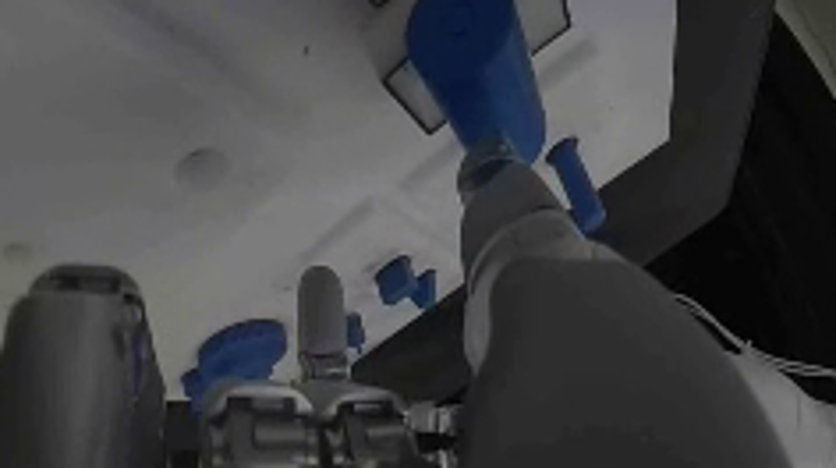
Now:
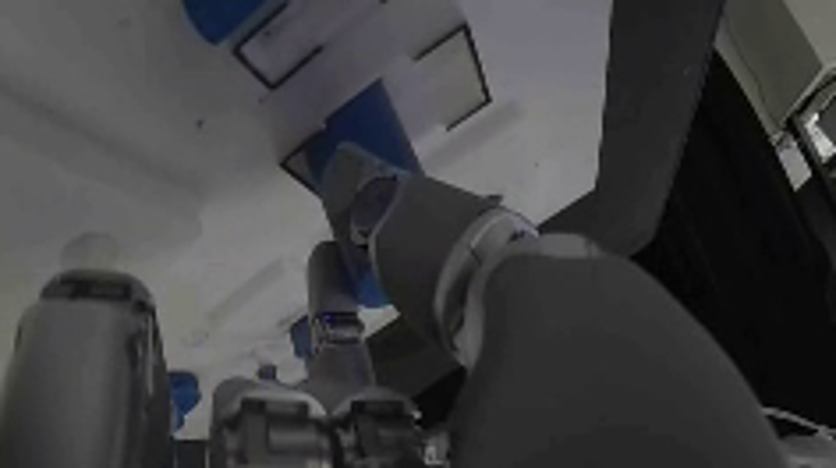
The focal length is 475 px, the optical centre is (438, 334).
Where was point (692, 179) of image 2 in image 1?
[762, 152]
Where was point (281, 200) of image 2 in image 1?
[375, 132]
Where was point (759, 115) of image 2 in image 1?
[829, 85]
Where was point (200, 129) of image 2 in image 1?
[307, 52]
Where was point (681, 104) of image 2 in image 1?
[750, 51]
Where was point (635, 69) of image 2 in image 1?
[704, 9]
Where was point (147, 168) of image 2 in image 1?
[256, 90]
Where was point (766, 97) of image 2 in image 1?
out of view
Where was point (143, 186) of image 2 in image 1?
[253, 107]
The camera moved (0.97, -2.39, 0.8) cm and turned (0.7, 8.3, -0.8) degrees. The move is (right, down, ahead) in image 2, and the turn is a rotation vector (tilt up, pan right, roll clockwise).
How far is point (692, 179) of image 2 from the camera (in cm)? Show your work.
Same point in image 1: (762, 152)
Lens distortion: too large to triangulate
Estimated depth ≈ 123.9 cm
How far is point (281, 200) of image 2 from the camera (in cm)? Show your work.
Same point in image 1: (375, 132)
Lens distortion: too large to triangulate
Estimated depth ≈ 17.6 cm
